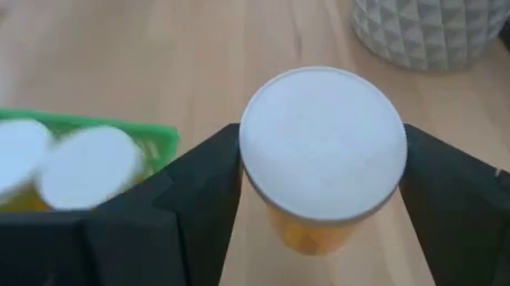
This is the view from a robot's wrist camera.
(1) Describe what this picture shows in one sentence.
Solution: A dark gripper has its fingers on either side of an orange bottle with a white lid above a light wooden surface, with a green container holding more white-lidded items on the left and a textured pale pot at the top right.
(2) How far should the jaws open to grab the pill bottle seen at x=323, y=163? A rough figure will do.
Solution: Close to 4 centimeters.
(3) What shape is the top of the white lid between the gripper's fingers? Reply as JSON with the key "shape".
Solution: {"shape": "round"}
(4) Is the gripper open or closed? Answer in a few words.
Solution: Partly open, around a bottle
